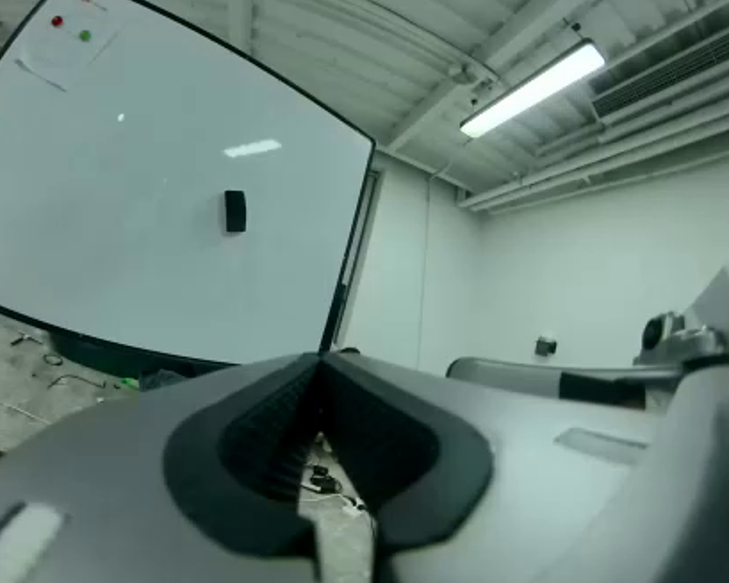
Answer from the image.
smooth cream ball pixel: Not found.
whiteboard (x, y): column 111, row 220
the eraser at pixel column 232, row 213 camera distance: 22.8 inches.
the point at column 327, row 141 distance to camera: 29.8 inches.
